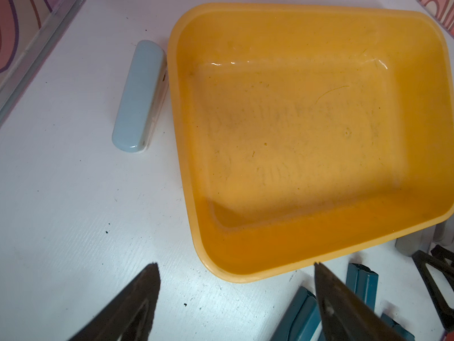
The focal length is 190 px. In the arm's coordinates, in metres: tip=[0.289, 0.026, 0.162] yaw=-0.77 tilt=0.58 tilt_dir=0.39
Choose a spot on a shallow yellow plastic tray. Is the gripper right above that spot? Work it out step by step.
Shallow yellow plastic tray: pixel (315, 111)
Going straight down, the gripper lands at: (202, 217)
Gap right in the picture ≈ 0.162 m
Gap up in the picture ≈ 0.136 m
Picture right, in the arm's axes = (cos(yaw), sin(yaw)) = (cos(-0.77), sin(-0.77)) = (0.718, -0.696)
Picture up, in the arm's axes = (-sin(yaw), cos(yaw)) = (0.696, 0.718)
Move = gap right * picture right + gap up * picture up = 0.162 * (0.718, -0.696) + 0.136 * (0.696, 0.718) = (0.211, -0.015) m
Goal = tip + move = (0.289, 0.026) + (0.211, -0.015) = (0.500, 0.011) m
Length of the move = sqrt(0.211^2 + (-0.015)^2) = 0.212 m
Lined up (within 0.02 m)? 0.212 >= 0.02, so no
